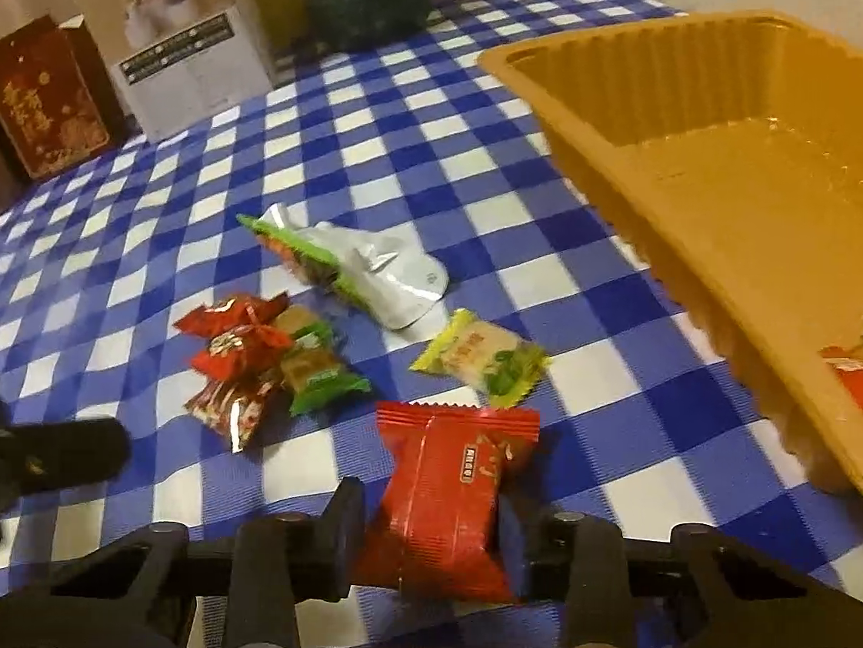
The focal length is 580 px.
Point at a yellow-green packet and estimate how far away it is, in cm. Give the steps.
Pixel: (481, 359)
Edge pixels: (469, 387), (501, 326)
Size in the image = √((501 - 469)² + (387 - 326)²) = 69 px
Real size ≈ 2.5 cm
Distance from the camera = focal length · real size / size in the image = 580 · 2.5 / 69 = 21.0 cm
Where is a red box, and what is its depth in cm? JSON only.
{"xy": [45, 107], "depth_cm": 43.7}
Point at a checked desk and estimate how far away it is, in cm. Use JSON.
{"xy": [138, 253], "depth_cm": 33.6}
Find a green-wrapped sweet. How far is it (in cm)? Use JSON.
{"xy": [314, 372], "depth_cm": 20.9}
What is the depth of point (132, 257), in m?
0.334
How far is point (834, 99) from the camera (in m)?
0.239
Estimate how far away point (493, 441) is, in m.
0.141
